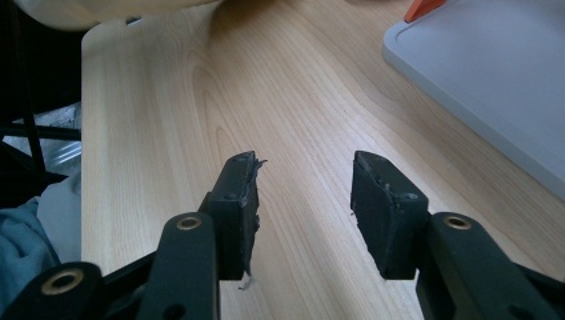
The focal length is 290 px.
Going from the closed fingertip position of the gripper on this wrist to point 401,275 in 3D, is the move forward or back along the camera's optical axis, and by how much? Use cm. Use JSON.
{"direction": "back", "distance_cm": 3.5}

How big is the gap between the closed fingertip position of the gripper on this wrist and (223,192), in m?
0.043

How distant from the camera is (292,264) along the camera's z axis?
173 mm

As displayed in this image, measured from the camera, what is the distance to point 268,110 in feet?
0.785

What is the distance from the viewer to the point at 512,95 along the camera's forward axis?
19.0cm

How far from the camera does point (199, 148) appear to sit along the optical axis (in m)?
0.235

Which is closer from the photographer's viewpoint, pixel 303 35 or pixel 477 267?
pixel 477 267

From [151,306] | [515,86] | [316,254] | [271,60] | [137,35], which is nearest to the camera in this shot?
[151,306]

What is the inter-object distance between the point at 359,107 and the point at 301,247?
0.113 m

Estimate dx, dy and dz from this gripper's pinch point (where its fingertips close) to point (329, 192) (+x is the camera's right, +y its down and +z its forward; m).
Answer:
(0.023, 0.015, 0.079)

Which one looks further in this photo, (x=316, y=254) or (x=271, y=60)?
(x=271, y=60)

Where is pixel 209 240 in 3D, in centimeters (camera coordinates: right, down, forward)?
(-1.6, 1.8, 6.4)

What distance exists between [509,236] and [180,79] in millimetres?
285

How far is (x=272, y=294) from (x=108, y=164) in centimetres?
18.1

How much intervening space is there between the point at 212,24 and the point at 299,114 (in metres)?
0.172

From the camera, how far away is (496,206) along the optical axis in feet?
0.542

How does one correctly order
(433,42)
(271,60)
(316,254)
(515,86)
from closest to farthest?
(316,254) < (515,86) < (433,42) < (271,60)

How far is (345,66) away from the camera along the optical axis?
0.807 feet

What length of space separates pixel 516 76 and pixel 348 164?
0.130 m

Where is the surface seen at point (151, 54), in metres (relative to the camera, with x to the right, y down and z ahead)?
(-0.144, -0.117, 0.318)

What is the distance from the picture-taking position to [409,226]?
0.073 metres

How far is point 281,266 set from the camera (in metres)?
0.174

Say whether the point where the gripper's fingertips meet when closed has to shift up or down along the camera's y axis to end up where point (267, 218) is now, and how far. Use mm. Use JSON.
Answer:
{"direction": "down", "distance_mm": 32}

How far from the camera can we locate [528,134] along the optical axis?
0.174 m

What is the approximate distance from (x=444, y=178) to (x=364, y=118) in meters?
0.068

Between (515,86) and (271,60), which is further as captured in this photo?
(271,60)

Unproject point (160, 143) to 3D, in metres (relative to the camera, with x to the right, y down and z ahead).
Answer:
(-0.104, -0.014, 0.248)
